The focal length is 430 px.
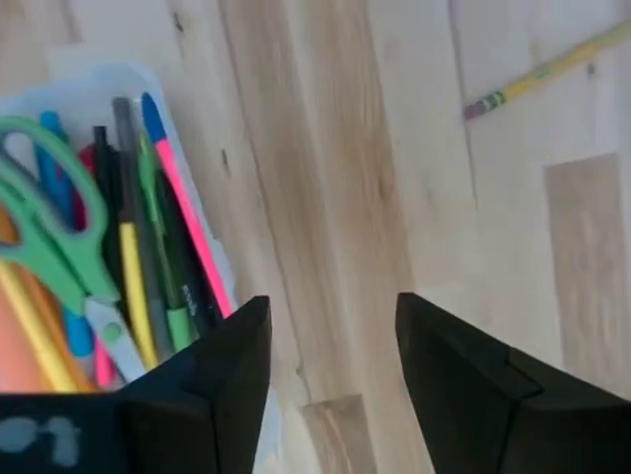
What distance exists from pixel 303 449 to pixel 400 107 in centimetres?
21.7

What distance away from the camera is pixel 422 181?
24.9 centimetres

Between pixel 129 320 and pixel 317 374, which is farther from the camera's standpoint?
pixel 317 374

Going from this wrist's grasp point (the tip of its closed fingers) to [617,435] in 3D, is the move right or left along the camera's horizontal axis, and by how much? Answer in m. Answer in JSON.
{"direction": "right", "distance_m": 0.025}

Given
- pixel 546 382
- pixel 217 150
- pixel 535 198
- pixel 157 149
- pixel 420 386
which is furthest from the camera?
pixel 535 198

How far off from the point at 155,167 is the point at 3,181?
7.2cm

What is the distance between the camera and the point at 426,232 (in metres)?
0.254

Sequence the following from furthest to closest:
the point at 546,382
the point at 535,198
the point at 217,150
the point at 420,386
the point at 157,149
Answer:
1. the point at 535,198
2. the point at 217,150
3. the point at 157,149
4. the point at 420,386
5. the point at 546,382

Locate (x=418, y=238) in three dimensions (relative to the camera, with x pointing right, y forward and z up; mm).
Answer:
(61, 255, -1)

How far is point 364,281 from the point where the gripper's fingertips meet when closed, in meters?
0.148

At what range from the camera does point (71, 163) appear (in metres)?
0.203

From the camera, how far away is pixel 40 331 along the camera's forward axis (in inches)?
8.88

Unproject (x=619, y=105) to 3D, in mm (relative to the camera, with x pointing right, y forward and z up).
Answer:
(177, 253, 76)

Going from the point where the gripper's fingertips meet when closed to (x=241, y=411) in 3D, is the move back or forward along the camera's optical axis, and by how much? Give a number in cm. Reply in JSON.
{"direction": "back", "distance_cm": 3.9}

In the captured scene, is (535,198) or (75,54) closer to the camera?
(75,54)

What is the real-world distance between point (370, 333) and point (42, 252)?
0.186 metres

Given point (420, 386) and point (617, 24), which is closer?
point (420, 386)

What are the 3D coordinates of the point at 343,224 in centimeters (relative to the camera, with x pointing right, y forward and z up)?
(1.6, 24.9, 0.7)

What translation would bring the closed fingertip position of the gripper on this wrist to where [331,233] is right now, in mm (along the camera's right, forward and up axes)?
(3, 140, 22)

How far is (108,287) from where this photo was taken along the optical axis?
8.60 inches

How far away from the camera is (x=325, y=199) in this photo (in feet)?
0.807

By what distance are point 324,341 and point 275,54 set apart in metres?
0.167

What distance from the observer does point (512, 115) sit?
24.8 centimetres

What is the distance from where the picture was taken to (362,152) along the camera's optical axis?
0.244 metres

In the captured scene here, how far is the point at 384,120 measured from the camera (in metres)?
0.242

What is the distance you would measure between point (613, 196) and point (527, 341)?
4.00 inches

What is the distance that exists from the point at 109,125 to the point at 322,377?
189mm
